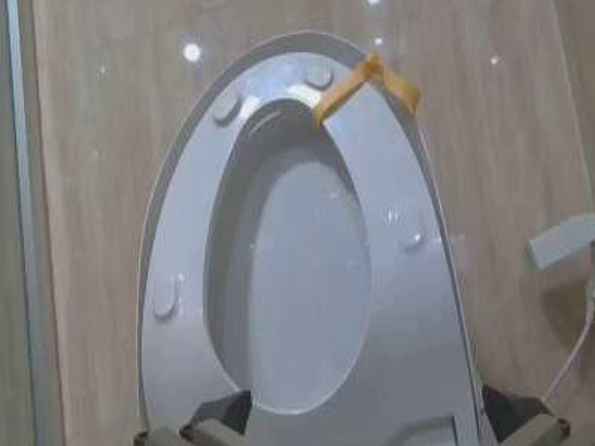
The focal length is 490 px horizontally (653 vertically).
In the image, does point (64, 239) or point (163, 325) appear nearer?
point (163, 325)

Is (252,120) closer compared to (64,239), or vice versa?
(252,120)

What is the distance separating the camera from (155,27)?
1.038 m

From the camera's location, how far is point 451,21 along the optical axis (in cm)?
88.4

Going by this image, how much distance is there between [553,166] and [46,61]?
1.029 m

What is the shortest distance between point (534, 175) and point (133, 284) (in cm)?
75.8

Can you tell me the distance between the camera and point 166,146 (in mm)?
999

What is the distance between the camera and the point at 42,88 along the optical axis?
109.1cm

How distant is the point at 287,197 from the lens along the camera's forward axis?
0.663 meters

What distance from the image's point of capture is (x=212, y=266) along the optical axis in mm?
607

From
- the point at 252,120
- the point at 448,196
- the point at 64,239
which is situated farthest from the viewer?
the point at 64,239

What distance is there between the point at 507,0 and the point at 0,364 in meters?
1.067

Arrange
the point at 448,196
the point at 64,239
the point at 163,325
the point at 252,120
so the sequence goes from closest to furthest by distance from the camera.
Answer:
the point at 163,325
the point at 252,120
the point at 448,196
the point at 64,239

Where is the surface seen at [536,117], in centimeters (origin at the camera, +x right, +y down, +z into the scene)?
(41.7, -14.0, 80.9)

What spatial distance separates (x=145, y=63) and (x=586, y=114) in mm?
841

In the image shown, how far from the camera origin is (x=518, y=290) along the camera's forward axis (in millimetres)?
774

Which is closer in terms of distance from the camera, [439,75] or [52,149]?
[439,75]

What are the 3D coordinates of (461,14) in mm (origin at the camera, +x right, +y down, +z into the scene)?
(305, -291, 881)

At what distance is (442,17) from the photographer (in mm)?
891

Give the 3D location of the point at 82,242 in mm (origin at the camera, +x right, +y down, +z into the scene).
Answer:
(-426, 31, 1012)

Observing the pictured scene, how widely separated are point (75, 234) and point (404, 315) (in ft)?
2.536

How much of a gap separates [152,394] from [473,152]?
0.598 m

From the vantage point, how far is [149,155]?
3.294 ft
